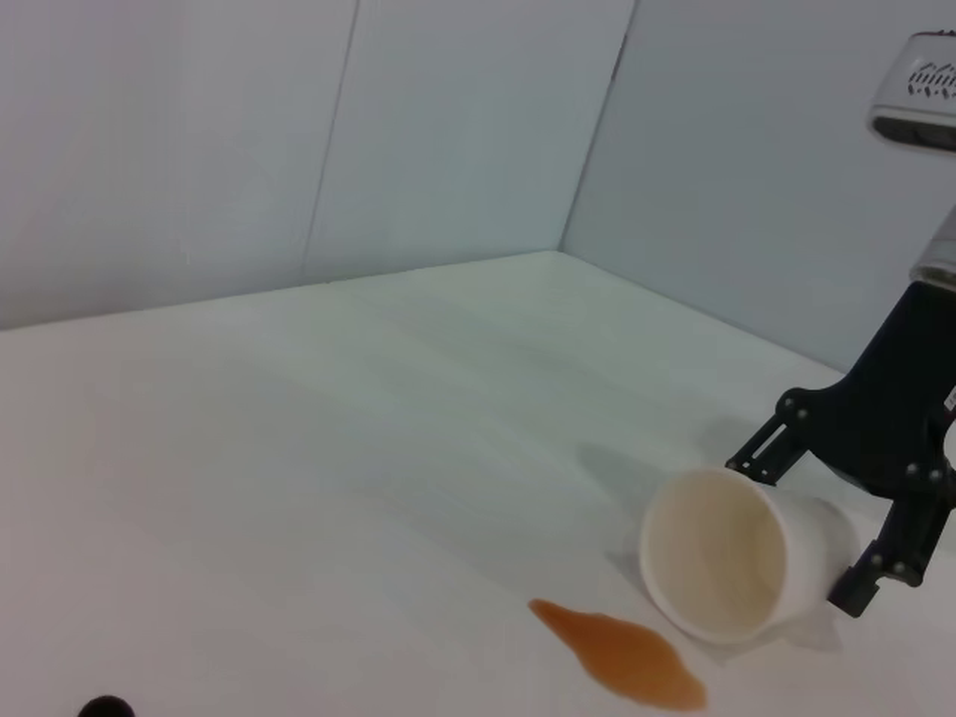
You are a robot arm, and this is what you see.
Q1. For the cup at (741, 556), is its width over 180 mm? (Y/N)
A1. N

